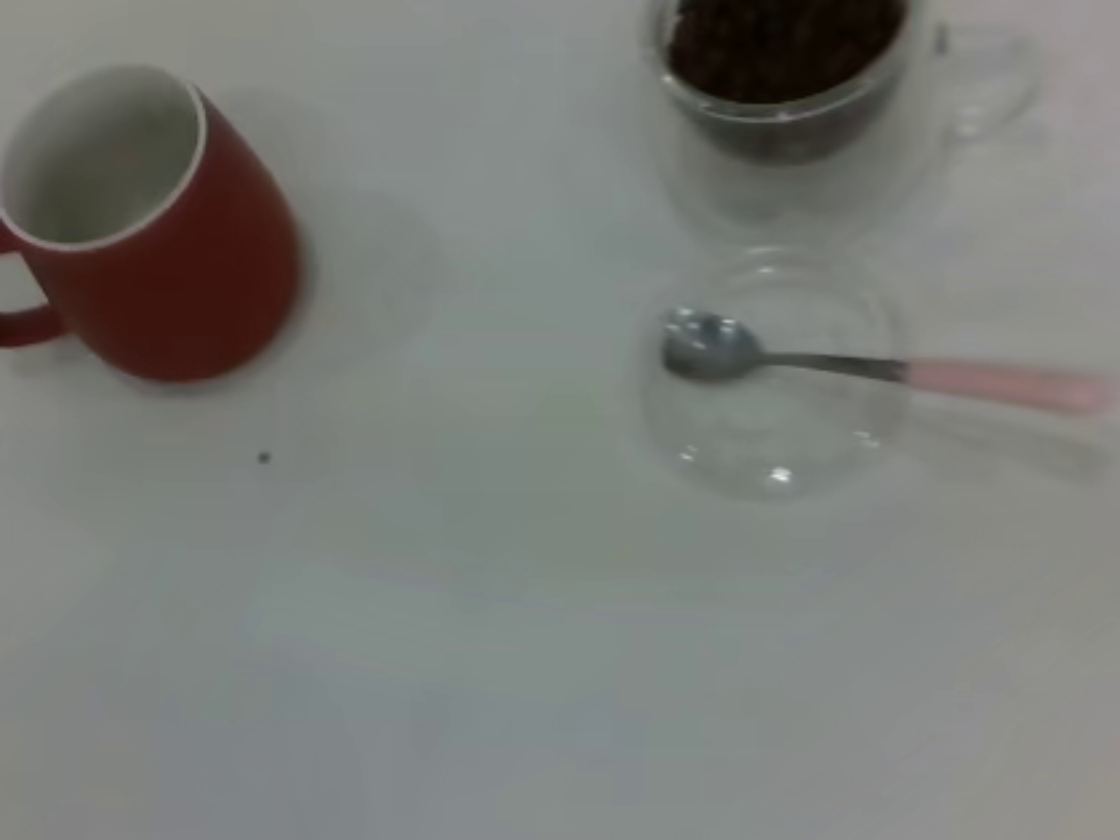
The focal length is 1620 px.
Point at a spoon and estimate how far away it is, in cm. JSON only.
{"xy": [705, 348], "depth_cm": 54.2}
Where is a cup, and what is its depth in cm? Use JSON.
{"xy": [150, 225], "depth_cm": 52.3}
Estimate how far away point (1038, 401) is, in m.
0.472
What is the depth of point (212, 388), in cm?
59.5
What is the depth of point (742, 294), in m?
0.551
